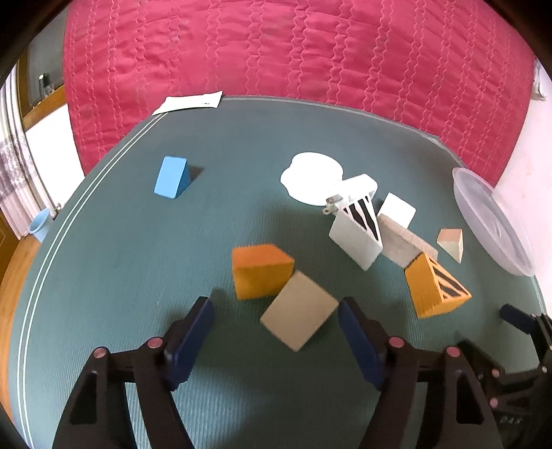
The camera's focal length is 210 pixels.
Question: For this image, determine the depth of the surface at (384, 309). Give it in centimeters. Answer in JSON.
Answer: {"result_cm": 12.9}

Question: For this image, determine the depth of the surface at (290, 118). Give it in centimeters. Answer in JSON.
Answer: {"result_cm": 32.4}

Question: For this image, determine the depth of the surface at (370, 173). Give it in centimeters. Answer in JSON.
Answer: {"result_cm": 23.7}

